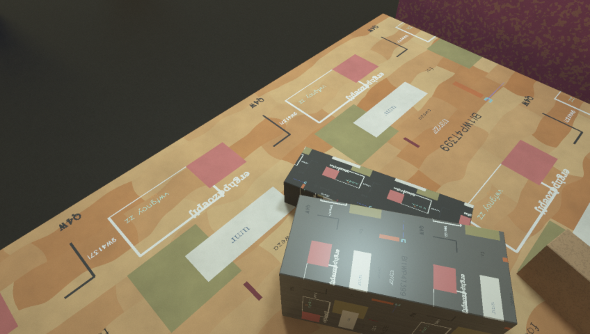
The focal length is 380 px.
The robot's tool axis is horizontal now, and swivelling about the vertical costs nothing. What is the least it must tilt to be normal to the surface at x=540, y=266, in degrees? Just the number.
0
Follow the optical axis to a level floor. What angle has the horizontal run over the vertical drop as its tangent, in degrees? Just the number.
40
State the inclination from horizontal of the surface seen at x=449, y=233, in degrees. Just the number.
0
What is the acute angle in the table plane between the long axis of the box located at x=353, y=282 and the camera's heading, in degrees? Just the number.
78
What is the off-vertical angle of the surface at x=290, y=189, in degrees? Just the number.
0
